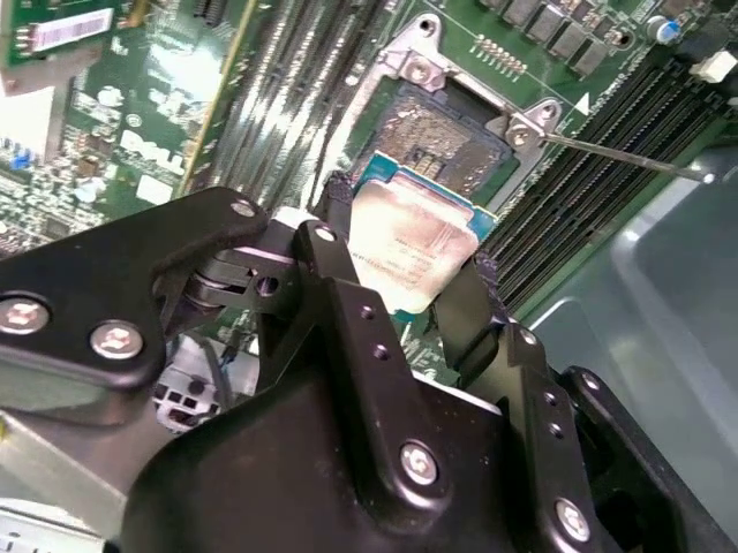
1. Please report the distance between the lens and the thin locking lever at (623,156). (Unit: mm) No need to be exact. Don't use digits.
one hundred thirty-five millimetres
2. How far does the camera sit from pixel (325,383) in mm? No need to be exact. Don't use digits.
seventy-five millimetres
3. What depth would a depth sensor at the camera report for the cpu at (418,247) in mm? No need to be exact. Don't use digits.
one hundred forty-six millimetres
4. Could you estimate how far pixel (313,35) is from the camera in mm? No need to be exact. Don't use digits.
one hundred sixty millimetres
